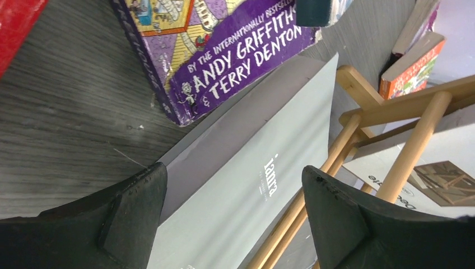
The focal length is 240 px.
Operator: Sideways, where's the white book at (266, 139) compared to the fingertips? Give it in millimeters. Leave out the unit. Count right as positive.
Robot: 24
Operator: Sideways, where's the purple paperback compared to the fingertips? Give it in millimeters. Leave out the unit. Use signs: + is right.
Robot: -12
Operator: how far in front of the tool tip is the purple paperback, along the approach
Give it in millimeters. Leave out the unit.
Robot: 40
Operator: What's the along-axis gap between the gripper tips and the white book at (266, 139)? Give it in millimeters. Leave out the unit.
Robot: 31
